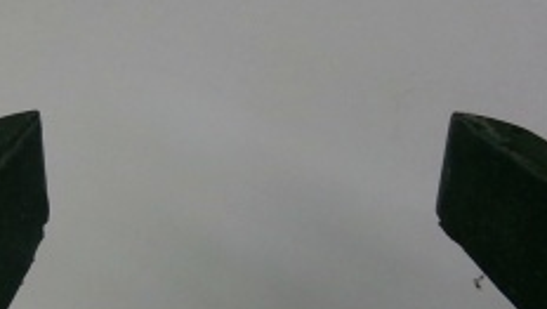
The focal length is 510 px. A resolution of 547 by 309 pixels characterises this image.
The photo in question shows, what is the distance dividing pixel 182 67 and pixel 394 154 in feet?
0.370

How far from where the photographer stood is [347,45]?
0.877ft

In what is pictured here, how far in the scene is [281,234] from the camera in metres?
0.208

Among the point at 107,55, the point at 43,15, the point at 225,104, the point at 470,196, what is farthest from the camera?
the point at 43,15

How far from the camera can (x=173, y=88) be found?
253 millimetres

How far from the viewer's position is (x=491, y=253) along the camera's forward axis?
9.3 centimetres

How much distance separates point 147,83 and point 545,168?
0.206m

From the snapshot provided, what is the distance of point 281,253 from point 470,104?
112 millimetres

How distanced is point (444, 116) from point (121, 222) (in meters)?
0.149

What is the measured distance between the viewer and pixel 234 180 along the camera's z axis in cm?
22.2

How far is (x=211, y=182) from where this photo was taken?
8.71 inches

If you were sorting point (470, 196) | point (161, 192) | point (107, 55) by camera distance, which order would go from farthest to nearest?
1. point (107, 55)
2. point (161, 192)
3. point (470, 196)

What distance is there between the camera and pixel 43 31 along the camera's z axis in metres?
0.280

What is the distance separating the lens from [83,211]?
0.699 ft

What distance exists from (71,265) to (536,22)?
0.818 ft

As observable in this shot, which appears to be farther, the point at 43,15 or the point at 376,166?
the point at 43,15

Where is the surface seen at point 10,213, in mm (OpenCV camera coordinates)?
(-40, 9, 75)

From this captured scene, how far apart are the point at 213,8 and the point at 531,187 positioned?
0.769 feet

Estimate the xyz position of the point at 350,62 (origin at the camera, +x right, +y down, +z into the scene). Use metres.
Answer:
(0.037, -0.046, 0.260)

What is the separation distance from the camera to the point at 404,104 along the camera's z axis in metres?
0.244

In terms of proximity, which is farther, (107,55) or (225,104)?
(107,55)

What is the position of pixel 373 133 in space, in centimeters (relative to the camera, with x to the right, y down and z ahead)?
(4.3, -1.0, 23.5)

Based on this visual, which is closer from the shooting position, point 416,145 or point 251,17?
point 416,145
